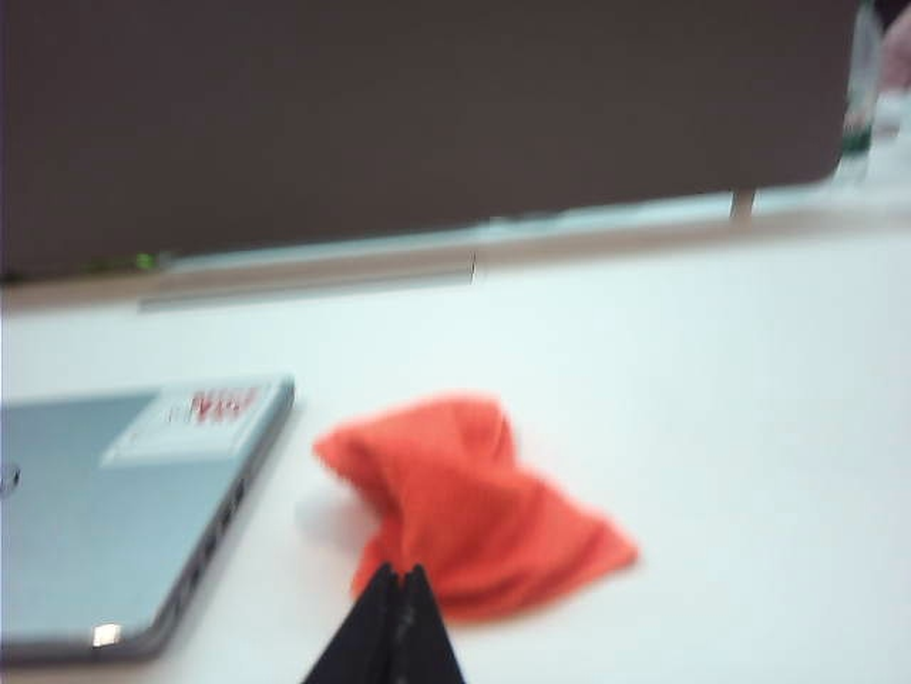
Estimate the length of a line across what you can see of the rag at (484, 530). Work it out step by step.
True span ≈ 11.9 cm
Edge pixels: (446, 395), (508, 616)
Span in pixels = √((508 − 446)² + (616 − 395)²) = 230 px
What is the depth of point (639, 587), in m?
0.288
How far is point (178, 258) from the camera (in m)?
0.848
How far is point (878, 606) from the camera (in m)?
0.263
